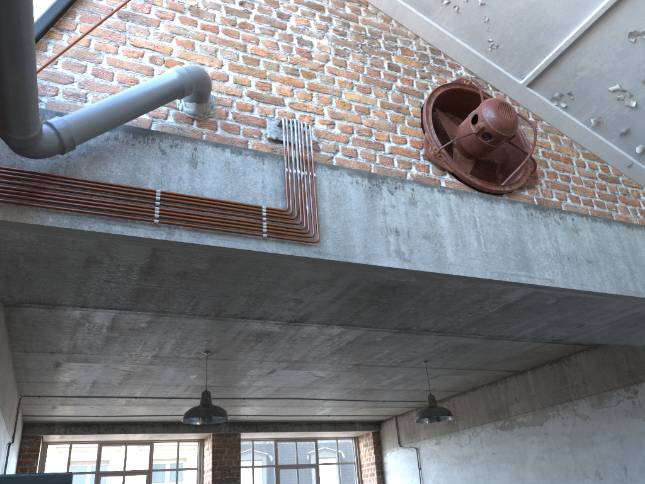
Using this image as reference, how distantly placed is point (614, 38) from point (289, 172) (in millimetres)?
2759

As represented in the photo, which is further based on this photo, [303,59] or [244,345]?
[244,345]

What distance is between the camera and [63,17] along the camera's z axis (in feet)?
10.8

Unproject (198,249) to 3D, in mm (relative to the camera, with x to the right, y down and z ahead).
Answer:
(-656, 38, 2944)

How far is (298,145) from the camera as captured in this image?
360 centimetres

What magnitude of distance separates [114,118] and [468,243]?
2.28 metres

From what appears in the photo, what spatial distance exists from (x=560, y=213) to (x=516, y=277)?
0.84 m

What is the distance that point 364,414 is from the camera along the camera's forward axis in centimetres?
1107

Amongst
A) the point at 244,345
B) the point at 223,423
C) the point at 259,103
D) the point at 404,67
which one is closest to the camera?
the point at 259,103

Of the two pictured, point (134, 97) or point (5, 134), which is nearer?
point (5, 134)

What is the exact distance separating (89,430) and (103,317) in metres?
5.63

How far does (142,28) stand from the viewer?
3.50 meters

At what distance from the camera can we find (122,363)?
653cm

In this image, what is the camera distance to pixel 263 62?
3.80 m

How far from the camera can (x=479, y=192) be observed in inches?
162

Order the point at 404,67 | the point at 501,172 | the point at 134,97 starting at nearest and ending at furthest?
1. the point at 134,97
2. the point at 404,67
3. the point at 501,172

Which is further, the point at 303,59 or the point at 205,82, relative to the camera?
the point at 303,59

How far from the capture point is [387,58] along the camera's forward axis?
14.3 feet

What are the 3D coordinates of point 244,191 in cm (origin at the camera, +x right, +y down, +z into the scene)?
(-44, -29, 315)

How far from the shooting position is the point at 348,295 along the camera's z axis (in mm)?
3709

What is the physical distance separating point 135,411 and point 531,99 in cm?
766

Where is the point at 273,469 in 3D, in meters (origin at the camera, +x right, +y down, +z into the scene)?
(-1.01, 4.69, 11.52)

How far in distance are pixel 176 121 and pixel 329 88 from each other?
1181mm
